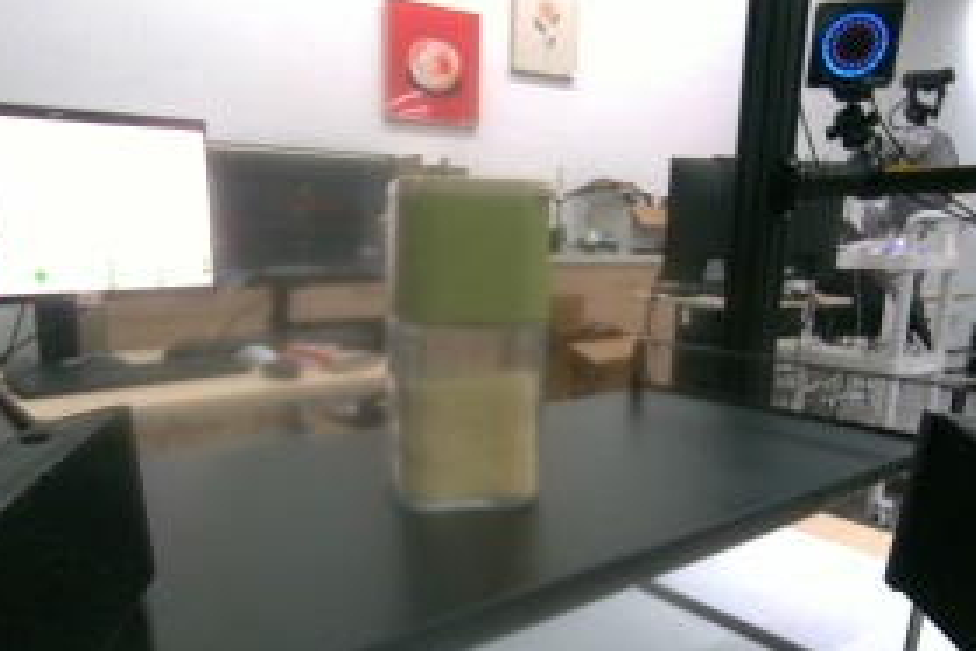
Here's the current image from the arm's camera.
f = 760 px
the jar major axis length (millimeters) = 124
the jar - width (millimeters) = 60
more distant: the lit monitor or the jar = lit monitor
